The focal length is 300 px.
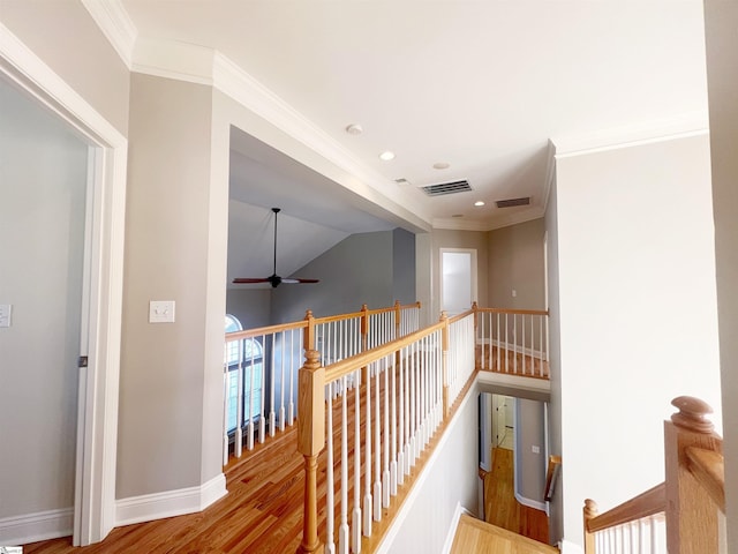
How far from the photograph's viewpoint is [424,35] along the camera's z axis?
1639mm

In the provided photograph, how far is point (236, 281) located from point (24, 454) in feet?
10.8

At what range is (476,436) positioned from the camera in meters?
4.59

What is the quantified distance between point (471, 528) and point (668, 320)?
8.99 ft

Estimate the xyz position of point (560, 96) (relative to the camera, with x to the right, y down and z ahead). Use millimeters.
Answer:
(1393, -1309, 2158)

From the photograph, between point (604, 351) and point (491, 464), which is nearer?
point (604, 351)

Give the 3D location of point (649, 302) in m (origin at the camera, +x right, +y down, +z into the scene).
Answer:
(2.30, 0.21, 2.44)

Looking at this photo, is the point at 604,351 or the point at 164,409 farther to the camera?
the point at 604,351

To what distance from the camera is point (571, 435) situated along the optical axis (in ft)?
8.64

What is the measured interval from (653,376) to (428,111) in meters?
2.80

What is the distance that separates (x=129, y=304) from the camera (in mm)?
1538

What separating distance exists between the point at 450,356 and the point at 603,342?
1309mm

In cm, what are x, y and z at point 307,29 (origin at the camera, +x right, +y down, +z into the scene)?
(-33, -133, 160)

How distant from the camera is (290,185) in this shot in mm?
3814

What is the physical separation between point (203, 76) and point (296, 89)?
590 millimetres

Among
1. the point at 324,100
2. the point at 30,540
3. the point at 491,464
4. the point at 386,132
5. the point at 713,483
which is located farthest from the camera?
the point at 491,464

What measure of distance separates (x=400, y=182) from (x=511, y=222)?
2763mm

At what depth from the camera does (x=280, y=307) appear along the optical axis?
7828mm

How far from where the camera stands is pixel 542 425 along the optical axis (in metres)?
5.36

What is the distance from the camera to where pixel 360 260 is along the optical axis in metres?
6.69

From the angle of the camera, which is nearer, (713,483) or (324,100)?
(713,483)

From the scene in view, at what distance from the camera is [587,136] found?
263cm

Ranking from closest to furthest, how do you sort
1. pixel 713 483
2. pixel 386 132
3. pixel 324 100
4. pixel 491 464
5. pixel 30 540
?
pixel 713 483 → pixel 30 540 → pixel 324 100 → pixel 386 132 → pixel 491 464
